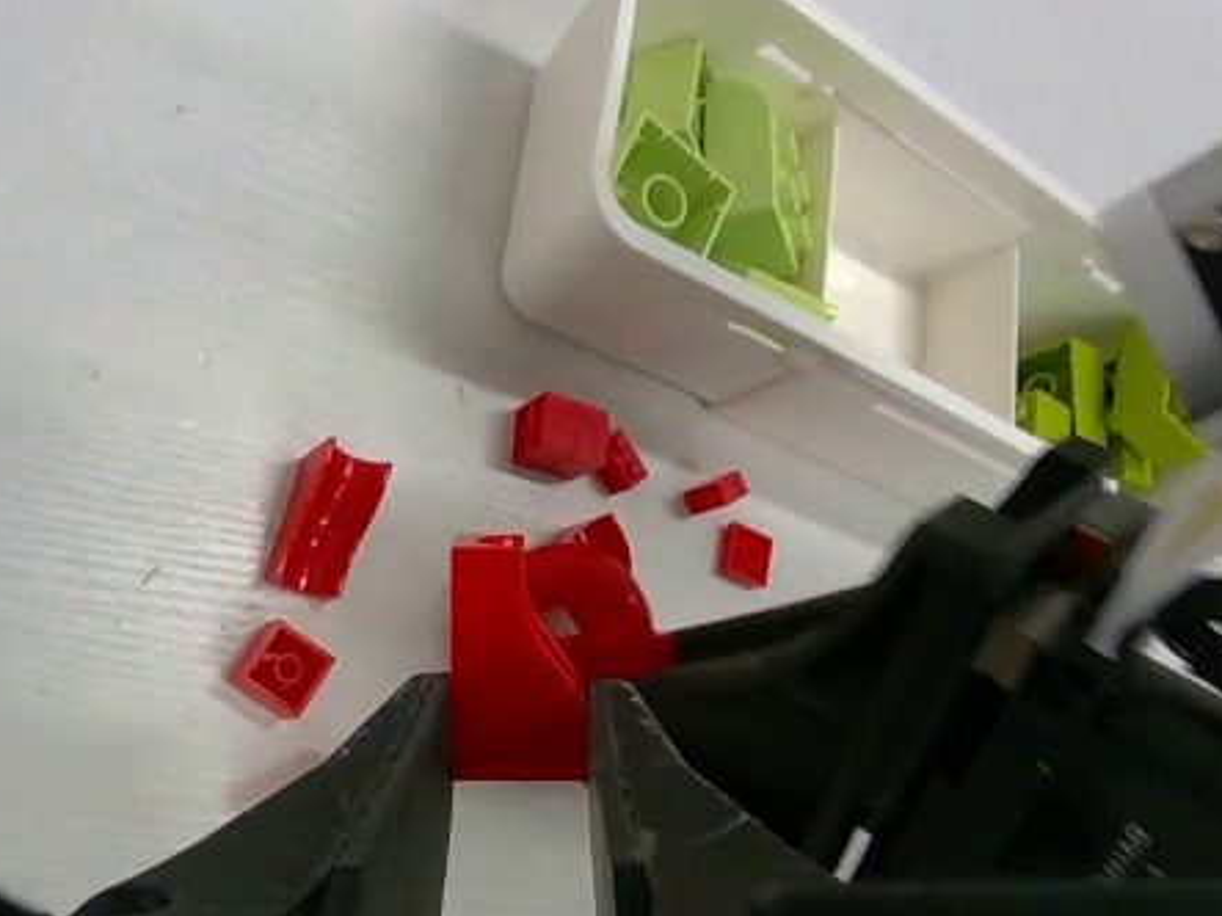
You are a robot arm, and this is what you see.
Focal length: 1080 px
- Does nudging the green block at (668,188) on its left side, as the camera sees it, move it farther or closer, relative to the red two-stud brick at (282,666)?
= farther
- Sorting the red two-stud brick at (282,666) and the green block at (668,188) by pixel row counted from the top, largest first, which ends up first in the list: the green block at (668,188) or the red two-stud brick at (282,666)?
= the red two-stud brick
- Suppose the gripper picks items starting from the bottom of the frame and working up. Which of the red two-stud brick at (282,666) or the green block at (668,188) does it pick second?
= the green block
- If the wrist camera were aimed at the red two-stud brick at (282,666), which way should it pan to aim at the green block at (668,188), right or left?
= right
